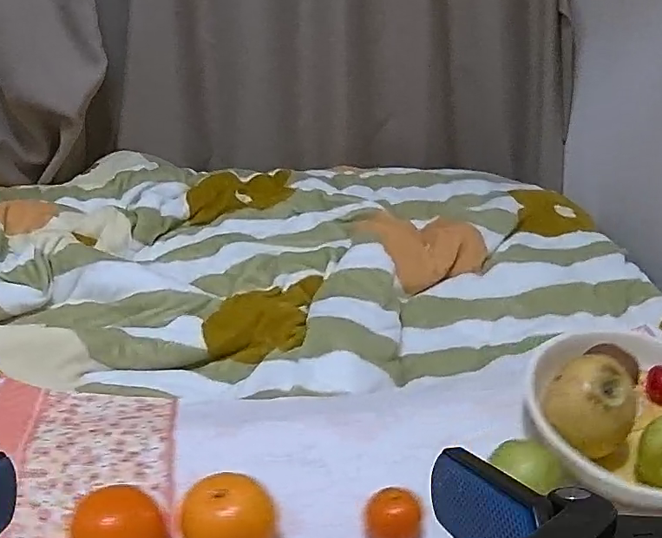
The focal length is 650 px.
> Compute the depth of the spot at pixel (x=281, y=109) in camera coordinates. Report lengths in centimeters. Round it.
Roughly 154 cm
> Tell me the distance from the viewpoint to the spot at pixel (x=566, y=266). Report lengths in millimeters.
Roughly 1086 mm
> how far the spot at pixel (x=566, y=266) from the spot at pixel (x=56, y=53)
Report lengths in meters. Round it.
Roughly 1.08 m
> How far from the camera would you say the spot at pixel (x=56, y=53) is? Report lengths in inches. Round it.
Roughly 48 in
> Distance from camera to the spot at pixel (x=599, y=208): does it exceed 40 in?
Yes
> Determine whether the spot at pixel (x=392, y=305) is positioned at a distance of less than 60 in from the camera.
Yes
